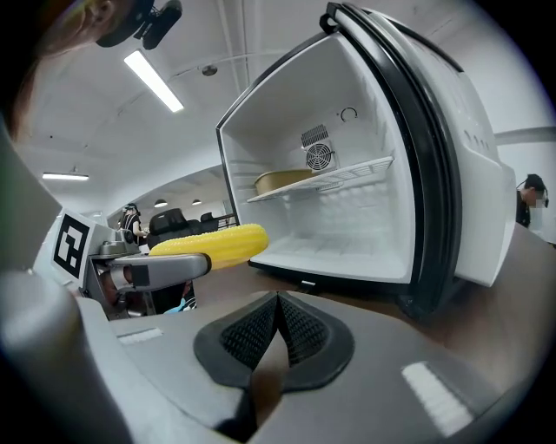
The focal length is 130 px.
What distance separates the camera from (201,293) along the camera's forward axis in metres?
0.341

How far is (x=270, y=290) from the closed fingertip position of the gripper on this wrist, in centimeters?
22.7

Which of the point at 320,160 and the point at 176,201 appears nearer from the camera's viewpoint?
the point at 320,160

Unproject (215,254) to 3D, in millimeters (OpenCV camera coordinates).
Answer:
(-72, 36, 140)

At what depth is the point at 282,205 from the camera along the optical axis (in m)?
0.504

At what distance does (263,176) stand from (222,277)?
36.6 centimetres

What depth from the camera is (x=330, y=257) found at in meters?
0.279

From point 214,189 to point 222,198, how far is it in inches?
15.60

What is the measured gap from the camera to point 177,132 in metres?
2.160

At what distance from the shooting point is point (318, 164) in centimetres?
38.0

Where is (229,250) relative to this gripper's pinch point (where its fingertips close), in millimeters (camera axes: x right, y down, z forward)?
(-51, -20, 45)

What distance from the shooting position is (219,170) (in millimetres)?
2974

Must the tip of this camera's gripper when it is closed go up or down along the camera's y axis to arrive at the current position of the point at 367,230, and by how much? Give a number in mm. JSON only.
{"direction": "up", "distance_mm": 32}

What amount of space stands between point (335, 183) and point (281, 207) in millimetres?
215

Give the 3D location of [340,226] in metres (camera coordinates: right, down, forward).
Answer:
(0.195, 0.012, 0.392)

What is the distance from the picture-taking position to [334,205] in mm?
391

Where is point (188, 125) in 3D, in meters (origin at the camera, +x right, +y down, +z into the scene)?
(-1.979, -2.169, 2.171)

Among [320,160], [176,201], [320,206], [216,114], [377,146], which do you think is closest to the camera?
[377,146]

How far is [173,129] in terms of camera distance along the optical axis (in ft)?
6.873

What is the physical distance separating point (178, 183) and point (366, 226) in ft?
13.020

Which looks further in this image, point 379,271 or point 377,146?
point 377,146

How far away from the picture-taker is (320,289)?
0.845 feet

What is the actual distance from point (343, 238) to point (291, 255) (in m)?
0.161

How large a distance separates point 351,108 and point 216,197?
14.364 ft

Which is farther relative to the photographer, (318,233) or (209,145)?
(209,145)

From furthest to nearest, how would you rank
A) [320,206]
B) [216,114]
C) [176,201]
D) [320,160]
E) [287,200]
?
[176,201]
[216,114]
[287,200]
[320,206]
[320,160]

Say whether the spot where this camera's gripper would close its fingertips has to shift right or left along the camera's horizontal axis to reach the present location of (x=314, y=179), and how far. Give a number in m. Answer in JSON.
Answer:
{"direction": "right", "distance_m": 0.077}
